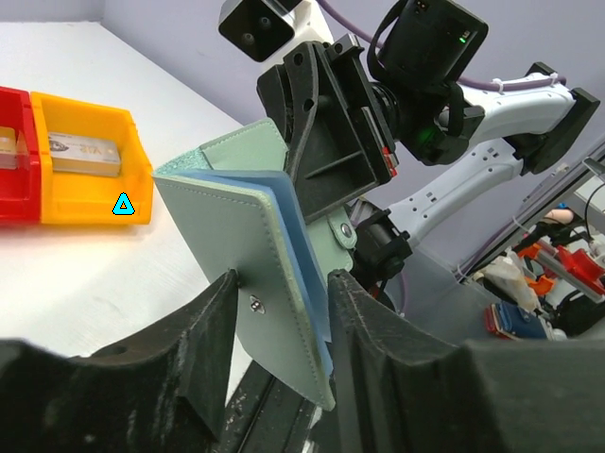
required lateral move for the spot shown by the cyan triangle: left
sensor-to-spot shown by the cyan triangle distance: 45.8 cm
